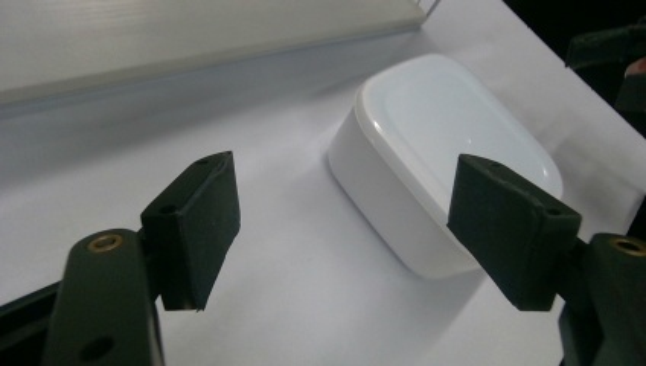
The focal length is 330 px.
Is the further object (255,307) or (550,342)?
(550,342)

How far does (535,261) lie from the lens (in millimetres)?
76

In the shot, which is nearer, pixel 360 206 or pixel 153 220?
pixel 153 220

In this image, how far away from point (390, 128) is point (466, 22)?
0.334 m

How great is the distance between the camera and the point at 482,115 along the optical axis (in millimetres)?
212

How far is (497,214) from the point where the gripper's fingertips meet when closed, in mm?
48

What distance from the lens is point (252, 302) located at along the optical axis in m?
0.167

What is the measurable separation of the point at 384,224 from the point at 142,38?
18.7cm

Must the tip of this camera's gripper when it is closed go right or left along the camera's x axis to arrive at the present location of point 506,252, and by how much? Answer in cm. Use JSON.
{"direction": "right", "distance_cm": 4.2}

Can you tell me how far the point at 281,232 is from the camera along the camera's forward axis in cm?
19.1

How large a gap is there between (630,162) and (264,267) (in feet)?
1.540

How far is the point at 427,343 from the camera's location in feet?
0.629

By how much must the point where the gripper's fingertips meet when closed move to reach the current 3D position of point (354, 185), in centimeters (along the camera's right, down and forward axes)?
(1.5, 0.6, 9.8)

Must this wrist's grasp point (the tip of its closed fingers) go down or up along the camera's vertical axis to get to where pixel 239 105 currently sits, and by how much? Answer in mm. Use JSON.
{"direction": "up", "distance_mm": 48}

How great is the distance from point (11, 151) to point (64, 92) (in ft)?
0.126

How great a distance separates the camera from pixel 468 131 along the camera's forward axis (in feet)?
0.647

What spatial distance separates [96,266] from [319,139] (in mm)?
183

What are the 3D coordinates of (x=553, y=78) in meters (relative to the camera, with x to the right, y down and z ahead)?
(0.305, -0.139, 0.434)

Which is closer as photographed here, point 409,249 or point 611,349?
point 611,349

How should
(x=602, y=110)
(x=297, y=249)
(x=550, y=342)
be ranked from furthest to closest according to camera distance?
(x=602, y=110), (x=550, y=342), (x=297, y=249)

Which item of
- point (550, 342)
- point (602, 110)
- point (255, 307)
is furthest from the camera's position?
point (602, 110)

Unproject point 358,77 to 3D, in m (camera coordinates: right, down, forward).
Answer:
(0.031, -0.091, 0.284)

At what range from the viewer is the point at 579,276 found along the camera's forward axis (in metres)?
0.069

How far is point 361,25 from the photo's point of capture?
0.296 m

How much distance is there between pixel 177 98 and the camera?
0.208 meters

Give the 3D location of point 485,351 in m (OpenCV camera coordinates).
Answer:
(0.100, 0.104, 0.203)

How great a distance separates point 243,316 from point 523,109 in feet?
1.190
